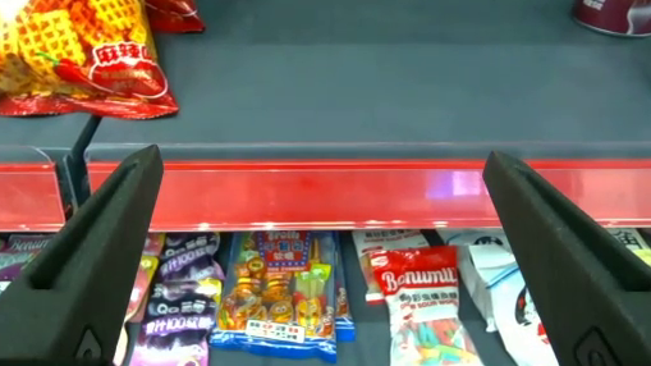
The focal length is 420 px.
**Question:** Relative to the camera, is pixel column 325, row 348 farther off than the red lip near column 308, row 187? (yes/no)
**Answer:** Yes.

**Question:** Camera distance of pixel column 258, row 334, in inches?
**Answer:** 22.0 inches.

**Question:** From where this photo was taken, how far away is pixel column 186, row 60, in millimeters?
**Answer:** 309 millimeters.

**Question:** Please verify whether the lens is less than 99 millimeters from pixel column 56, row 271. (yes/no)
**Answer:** Yes.

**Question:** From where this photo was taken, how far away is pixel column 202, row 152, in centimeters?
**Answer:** 23.6 centimeters.

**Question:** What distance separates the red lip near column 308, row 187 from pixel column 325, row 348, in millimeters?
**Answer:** 383 millimeters.

